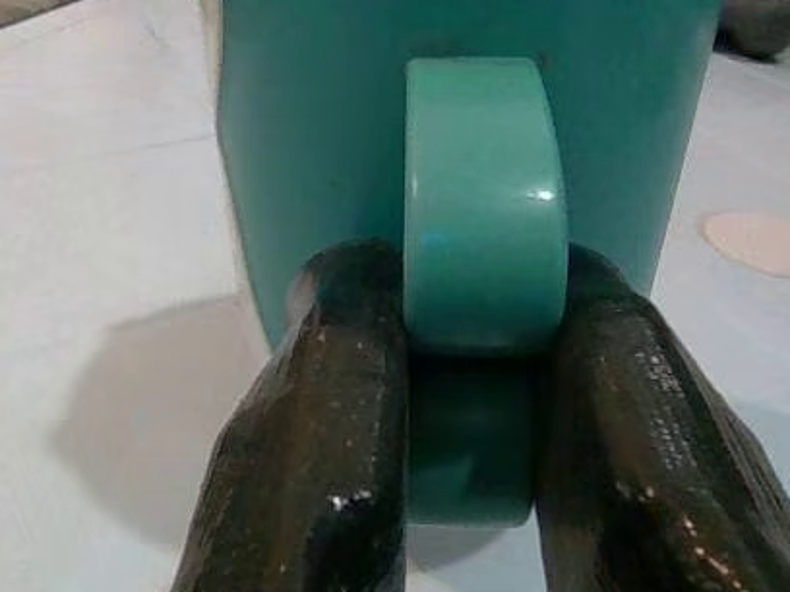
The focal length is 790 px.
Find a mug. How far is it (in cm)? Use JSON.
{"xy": [457, 60], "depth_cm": 9.0}
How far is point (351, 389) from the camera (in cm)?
6.6
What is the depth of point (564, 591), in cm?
7.0
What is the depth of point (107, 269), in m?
0.23
